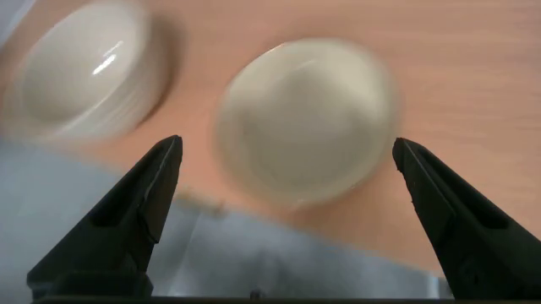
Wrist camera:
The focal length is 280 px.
What's the distance to the dish @ (x=305, y=118) from the camera position? I need it in cm.
=> ~21.2cm
Check which of the surface at (x=507, y=177) and the surface at (x=24, y=241) is farther from the camera.
=> the surface at (x=24, y=241)
The surface at (x=465, y=64) closer than 50cm to the lens? Write 1 for yes and 0 for no.
=> 1
What's the camera depth reading for the surface at (x=265, y=131)? I need it in cm.
=> ~21.6cm
camera to the surface at (x=257, y=245) distance pls
I need it in cm.
=> ~95.0cm
From the camera, how far is the surface at (x=301, y=256)? I need it in cm.
=> ~89.3cm
Tell me the distance from the viewpoint to the surface at (x=486, y=22). I need it in cm.
=> ~20.9cm
